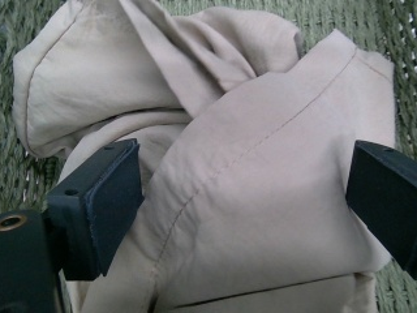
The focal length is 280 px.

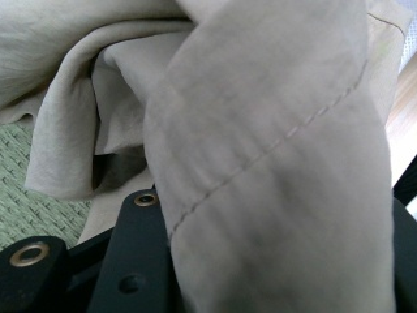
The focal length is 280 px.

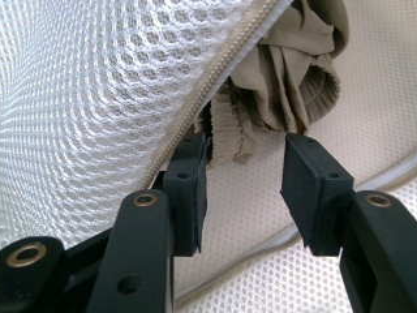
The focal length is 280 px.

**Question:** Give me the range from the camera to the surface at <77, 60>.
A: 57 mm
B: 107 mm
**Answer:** B

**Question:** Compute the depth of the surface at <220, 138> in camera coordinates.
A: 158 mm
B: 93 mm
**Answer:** A

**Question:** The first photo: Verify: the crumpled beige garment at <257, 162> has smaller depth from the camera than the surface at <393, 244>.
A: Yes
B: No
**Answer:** B

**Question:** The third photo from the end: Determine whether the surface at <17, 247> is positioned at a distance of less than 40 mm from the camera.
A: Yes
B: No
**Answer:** B

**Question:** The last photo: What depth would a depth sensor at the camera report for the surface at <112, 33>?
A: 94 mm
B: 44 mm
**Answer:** A

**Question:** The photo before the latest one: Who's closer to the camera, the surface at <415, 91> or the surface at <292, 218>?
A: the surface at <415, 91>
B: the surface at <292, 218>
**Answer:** B

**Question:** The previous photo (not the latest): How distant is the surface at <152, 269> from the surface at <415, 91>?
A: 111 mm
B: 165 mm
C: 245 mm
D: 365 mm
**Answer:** D

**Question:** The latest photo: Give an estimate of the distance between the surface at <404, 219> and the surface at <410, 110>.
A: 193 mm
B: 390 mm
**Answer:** A

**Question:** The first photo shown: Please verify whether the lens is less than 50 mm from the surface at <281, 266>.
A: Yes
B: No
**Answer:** B

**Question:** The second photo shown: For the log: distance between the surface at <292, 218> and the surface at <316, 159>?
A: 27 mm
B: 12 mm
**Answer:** B

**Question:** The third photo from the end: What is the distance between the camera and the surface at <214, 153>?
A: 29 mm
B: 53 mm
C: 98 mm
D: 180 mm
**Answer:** C

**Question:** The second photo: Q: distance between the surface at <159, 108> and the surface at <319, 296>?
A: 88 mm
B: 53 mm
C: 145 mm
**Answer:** B

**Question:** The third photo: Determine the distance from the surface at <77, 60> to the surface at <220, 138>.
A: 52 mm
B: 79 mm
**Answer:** B

